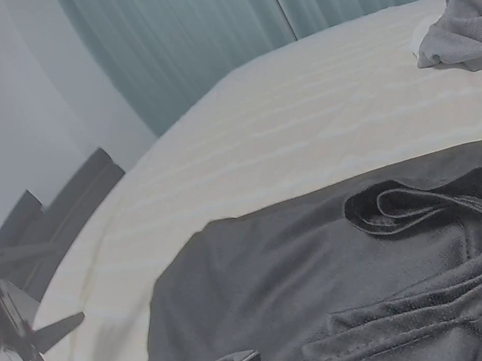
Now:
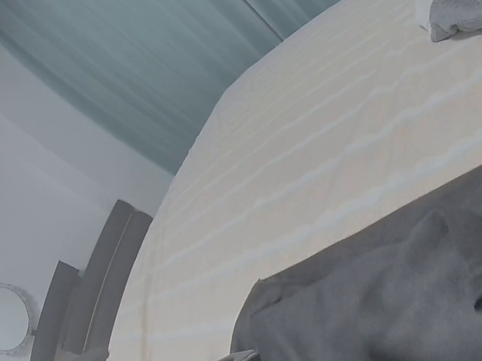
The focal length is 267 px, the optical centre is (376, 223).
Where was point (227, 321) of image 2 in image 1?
[174, 256]
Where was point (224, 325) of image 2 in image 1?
[166, 260]
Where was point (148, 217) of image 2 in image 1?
[121, 170]
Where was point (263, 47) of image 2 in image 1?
[278, 41]
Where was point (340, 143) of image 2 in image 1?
[314, 129]
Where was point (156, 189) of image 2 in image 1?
[137, 145]
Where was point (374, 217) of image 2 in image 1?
[322, 186]
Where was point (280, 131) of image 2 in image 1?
[269, 113]
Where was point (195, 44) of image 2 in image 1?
[216, 19]
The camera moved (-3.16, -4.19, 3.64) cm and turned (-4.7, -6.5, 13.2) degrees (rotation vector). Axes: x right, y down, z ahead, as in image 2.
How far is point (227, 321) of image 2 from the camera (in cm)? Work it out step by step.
Match in image 1: (174, 256)
Lens distortion: too large to triangulate
Estimated depth ≈ 26.4 cm
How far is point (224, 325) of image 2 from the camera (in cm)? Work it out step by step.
Match in image 1: (166, 260)
Lens distortion: too large to triangulate
Estimated depth ≈ 26.4 cm
